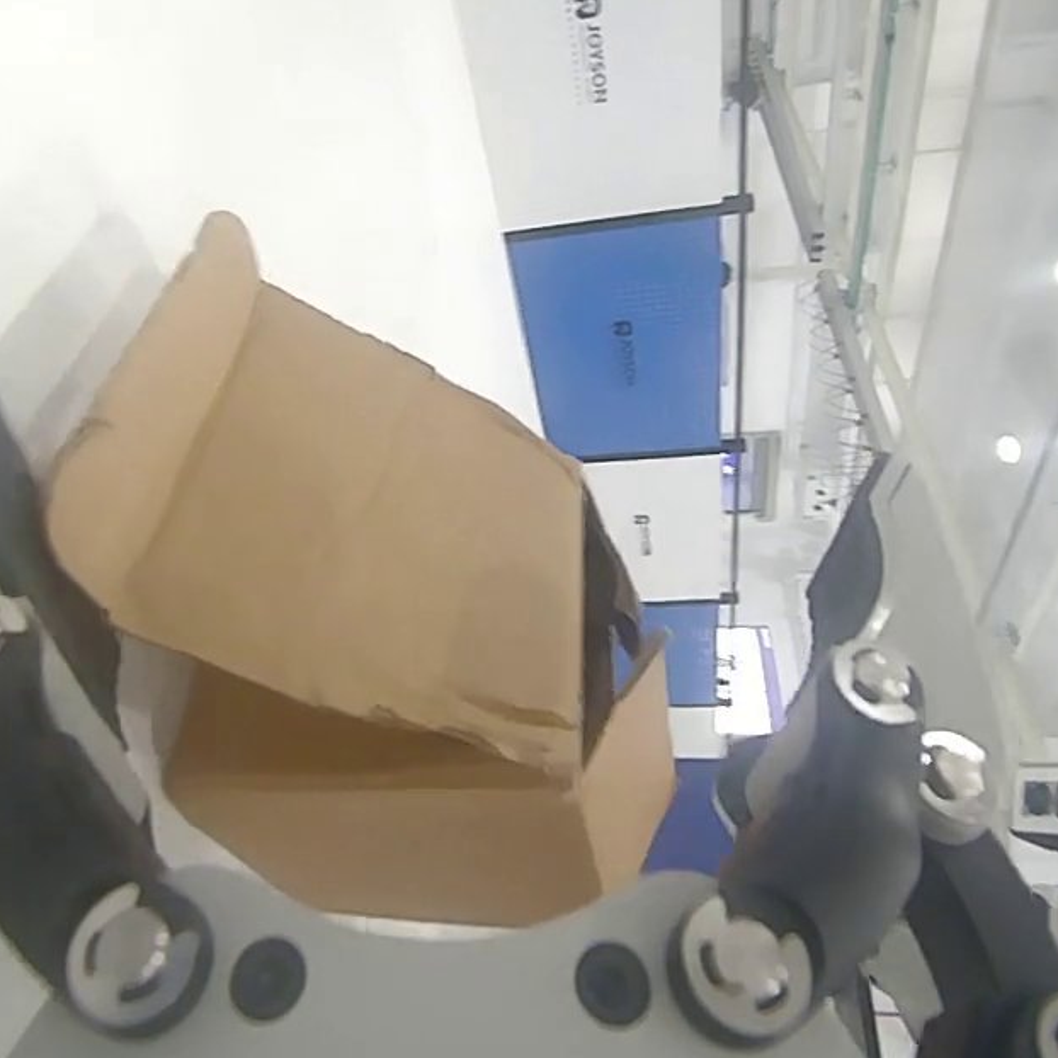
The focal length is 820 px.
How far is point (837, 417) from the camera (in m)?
6.571
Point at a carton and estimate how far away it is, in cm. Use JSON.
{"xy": [388, 540], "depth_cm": 13.9}
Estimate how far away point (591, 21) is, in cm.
279.2
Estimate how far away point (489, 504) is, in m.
0.156
